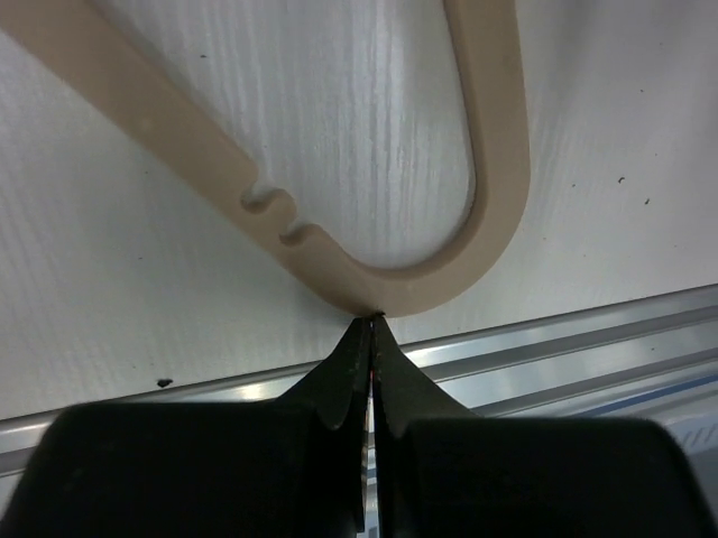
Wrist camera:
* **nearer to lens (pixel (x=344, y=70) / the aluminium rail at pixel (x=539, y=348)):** pixel (x=344, y=70)
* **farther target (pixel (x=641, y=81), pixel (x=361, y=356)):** pixel (x=641, y=81)
